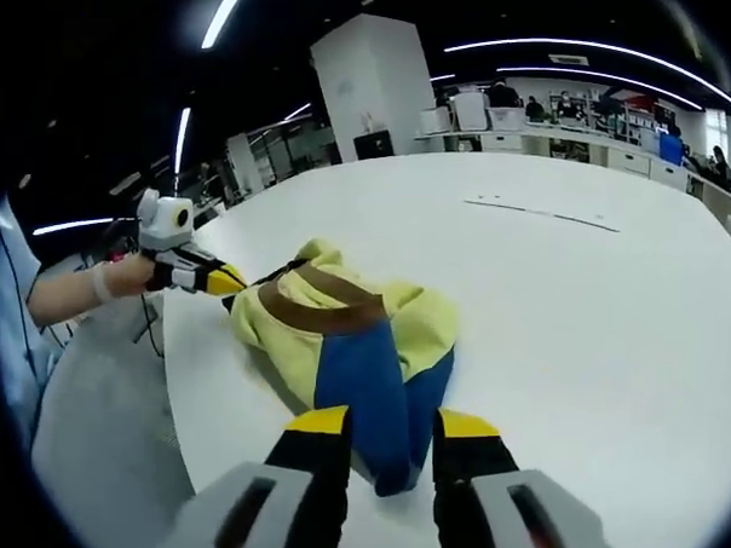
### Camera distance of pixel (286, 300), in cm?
19.8 cm

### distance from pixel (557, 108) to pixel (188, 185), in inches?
307.0 in

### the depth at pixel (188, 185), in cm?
421.4 cm

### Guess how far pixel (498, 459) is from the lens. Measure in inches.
2.3 in

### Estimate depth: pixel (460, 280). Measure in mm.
252 mm

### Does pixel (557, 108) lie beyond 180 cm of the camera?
Yes

